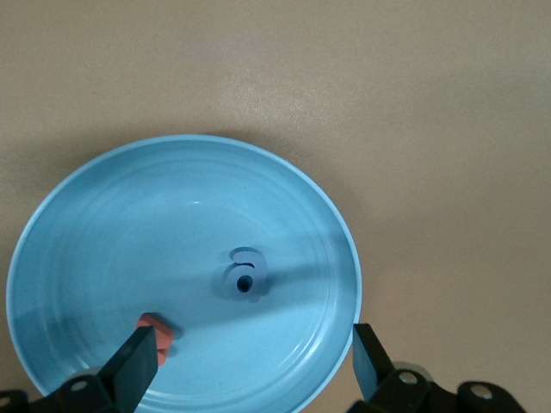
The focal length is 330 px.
point (520, 134) distance from viewpoint (m) = 0.227
point (287, 33) depth value (m) = 0.193
closer: point (16, 173) or point (474, 77) = point (16, 173)
